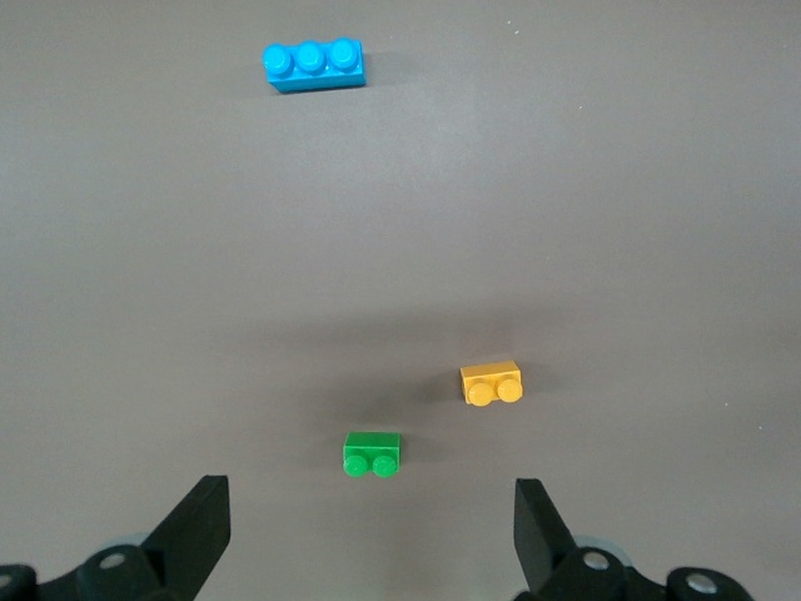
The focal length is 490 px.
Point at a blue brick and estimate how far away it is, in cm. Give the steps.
Position in the image: (309, 65)
Edge pixels: (266, 69), (362, 60)
Apparent size = √((362 − 266)² + (69 − 60)²) = 96 px
Physical size ≈ 9.2 cm
Depth = focal length × physical size ÷ apparent size = 490 × 9.2 ÷ 96 = 47.0 cm
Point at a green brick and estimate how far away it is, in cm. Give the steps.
Position in the image: (368, 451)
Edge pixels: (343, 455), (399, 455)
Apparent size = 399 − 343 = 56 px
Physical size ≈ 6.3 cm
Depth = focal length × physical size ÷ apparent size = 490 × 6.3 ÷ 56 = 55.1 cm
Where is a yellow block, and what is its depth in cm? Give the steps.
Position in the image: (488, 382)
Edge pixels: (464, 388), (521, 380)
Apparent size = √((521 − 464)² + (388 − 380)²) = 58 px
Physical size ≈ 6.1 cm
Depth = focal length × physical size ÷ apparent size = 490 × 6.1 ÷ 58 = 51.5 cm
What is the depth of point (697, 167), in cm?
51.5
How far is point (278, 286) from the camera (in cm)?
54.5
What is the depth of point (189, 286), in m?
0.546
